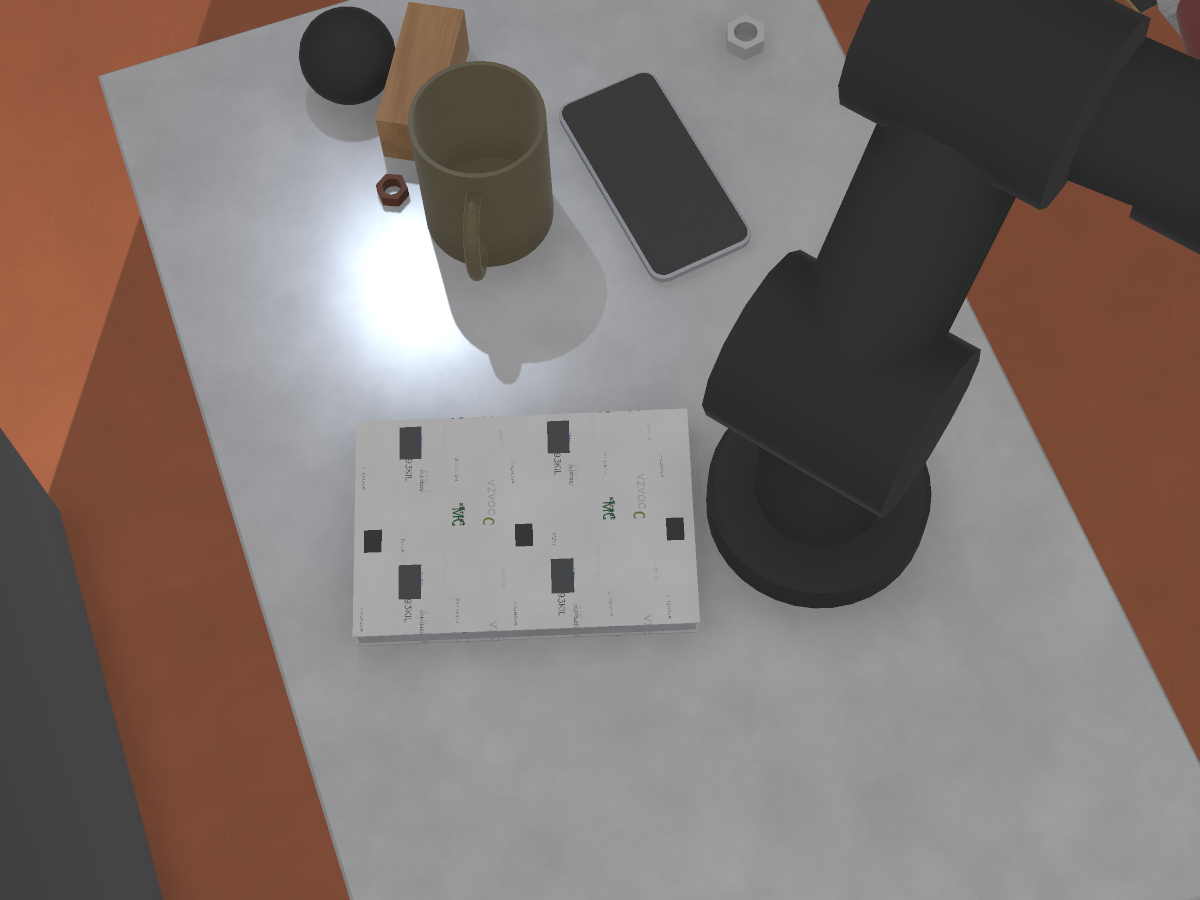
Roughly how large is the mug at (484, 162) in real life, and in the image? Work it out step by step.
Actual size ≈ 13.8 cm
Edge pixels: (465, 62), (505, 264)
Apparent size = √((505 − 465)² + (264 − 62)²) = 206 px
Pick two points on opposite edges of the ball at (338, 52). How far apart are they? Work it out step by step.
Actual size ≈ 6.3 cm
Edge pixels: (300, 42), (389, 67)
Apparent size = √((389 − 300)² + (67 − 42)²) = 92 px
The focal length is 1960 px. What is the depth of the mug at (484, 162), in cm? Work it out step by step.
Distance from the camera = focal length × actual size ÷ apparent size = 1960 × 13.8 ÷ 206 = 131.3 cm
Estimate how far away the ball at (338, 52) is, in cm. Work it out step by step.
Distance from the camera = focal length × actual size ÷ apparent size = 1960 × 6.3 ÷ 92 = 134.2 cm
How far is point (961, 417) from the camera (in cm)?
126.4
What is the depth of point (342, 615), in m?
1.217
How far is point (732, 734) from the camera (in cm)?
118.1
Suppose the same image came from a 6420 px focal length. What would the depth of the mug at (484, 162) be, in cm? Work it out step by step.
Distance from the camera = focal length × actual size ÷ apparent size = 6420 × 13.8 ÷ 206 = 430.1 cm
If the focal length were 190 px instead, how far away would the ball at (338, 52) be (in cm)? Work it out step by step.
Distance from the camera = focal length × actual size ÷ apparent size = 190 × 6.3 ÷ 92 = 13.0 cm
